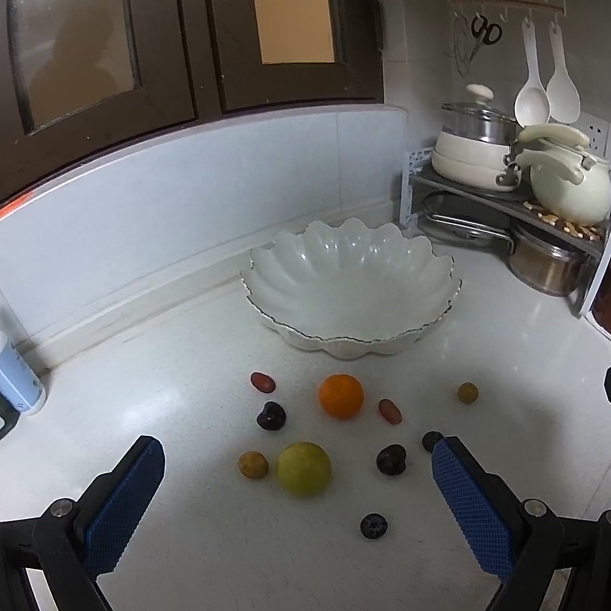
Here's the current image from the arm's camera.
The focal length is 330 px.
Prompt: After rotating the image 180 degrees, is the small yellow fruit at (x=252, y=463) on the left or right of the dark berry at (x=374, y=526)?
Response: right

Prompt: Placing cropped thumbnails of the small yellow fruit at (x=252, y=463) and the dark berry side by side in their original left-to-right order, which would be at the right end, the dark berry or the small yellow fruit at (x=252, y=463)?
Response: the dark berry

